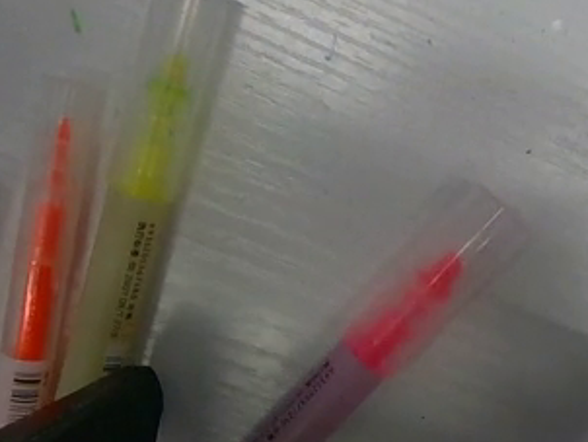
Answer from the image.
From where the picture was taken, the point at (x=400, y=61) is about 0.140 meters away.
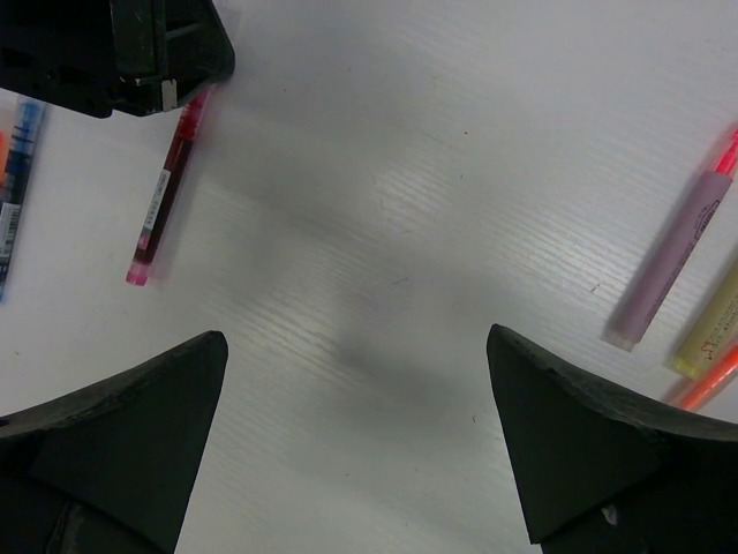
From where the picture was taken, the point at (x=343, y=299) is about 0.219 meters away.
